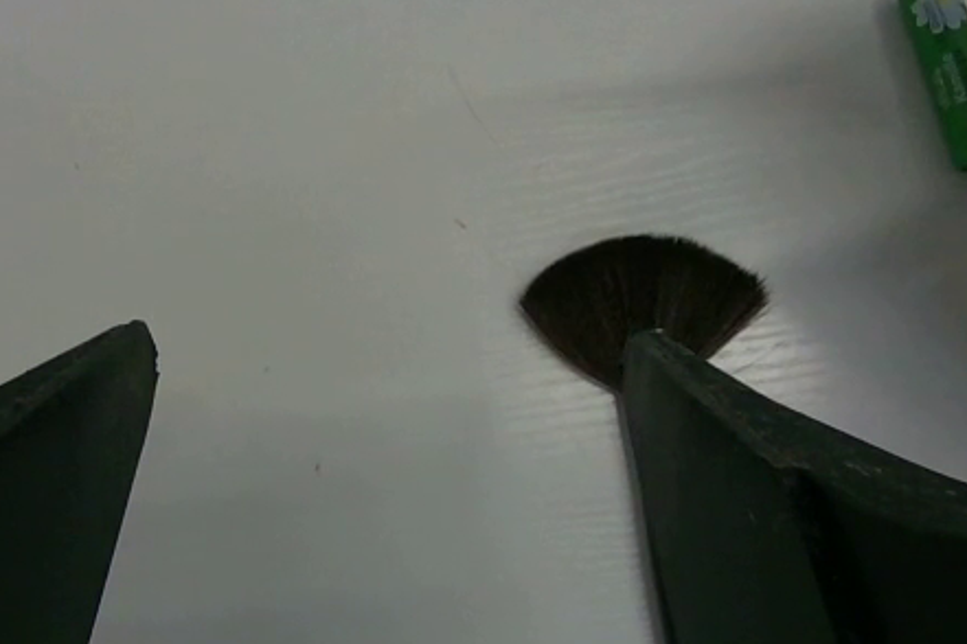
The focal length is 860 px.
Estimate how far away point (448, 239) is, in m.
0.291
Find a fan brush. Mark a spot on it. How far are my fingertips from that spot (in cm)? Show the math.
Where the fingertips would meet: at (385, 345), depth ≈ 14.9 cm
Fan brush: at (641, 303), depth ≈ 27.9 cm
Ahead = object depth - fingertip depth = 27.9 - 14.9 = 13.0 cm
Right of the fingertips ≈ 7.7 cm
Down from the fingertips ≈ 0.3 cm
Distance = √(ahead² + right² + down²) = √(13.0² + 7.7² + 0.3²) = 15.1 cm
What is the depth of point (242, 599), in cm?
27.0
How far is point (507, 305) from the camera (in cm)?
28.6
